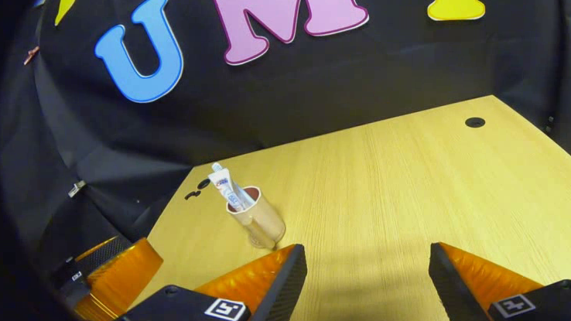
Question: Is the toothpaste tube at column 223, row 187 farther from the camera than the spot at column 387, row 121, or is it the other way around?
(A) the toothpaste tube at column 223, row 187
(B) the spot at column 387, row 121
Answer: B

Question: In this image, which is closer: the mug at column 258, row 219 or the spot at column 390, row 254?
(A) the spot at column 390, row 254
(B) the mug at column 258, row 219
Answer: A

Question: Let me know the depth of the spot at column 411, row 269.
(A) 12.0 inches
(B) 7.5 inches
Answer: A

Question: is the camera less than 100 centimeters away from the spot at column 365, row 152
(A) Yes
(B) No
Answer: A

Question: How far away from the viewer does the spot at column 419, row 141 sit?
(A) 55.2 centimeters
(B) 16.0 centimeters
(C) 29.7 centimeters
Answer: A

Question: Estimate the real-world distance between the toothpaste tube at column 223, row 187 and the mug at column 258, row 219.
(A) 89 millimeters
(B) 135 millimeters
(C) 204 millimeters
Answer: A

